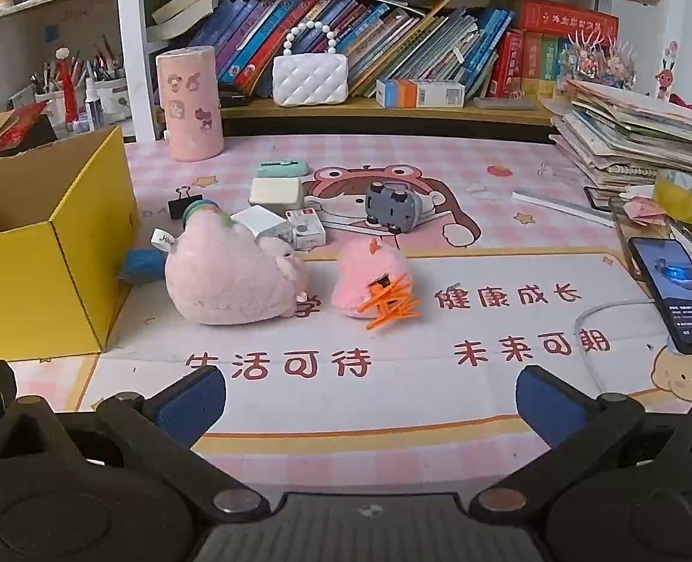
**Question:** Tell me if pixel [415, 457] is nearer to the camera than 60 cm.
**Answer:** Yep

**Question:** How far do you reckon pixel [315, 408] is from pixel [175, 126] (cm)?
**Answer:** 50.4

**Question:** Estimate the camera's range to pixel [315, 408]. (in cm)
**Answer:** 29.5

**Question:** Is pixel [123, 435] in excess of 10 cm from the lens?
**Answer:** Nope

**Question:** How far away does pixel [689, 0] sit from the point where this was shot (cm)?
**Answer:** 76.6

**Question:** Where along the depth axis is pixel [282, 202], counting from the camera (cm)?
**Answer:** 46.6

